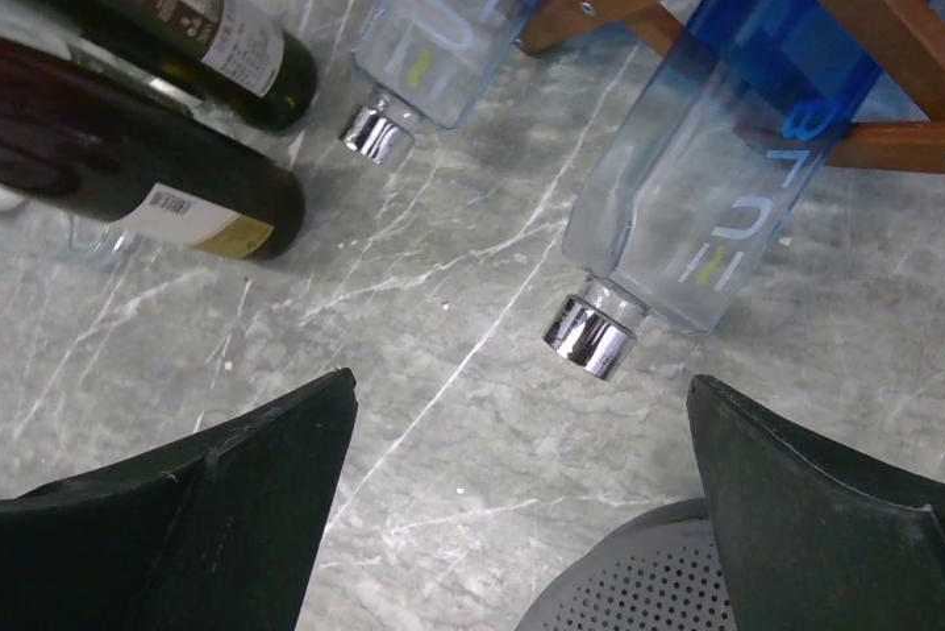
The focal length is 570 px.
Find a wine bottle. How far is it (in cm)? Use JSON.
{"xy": [82, 144], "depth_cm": 27.2}
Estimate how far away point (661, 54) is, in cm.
26.3
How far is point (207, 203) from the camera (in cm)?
32.8
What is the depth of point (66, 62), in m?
0.272
